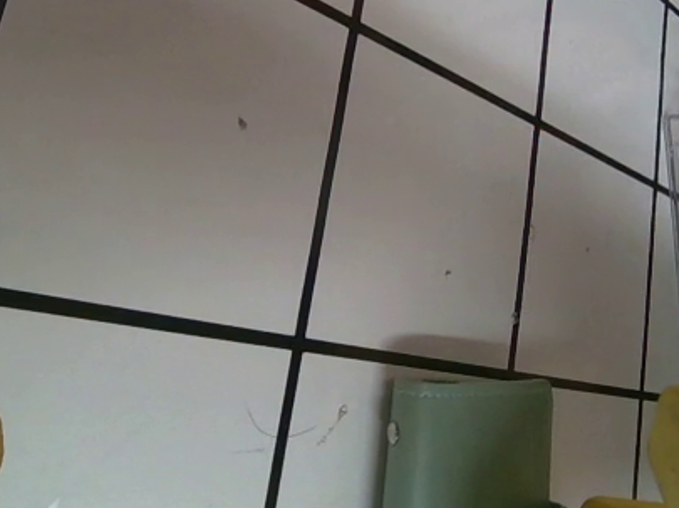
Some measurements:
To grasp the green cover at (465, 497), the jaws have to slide right.
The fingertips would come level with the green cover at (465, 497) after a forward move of 68 mm.
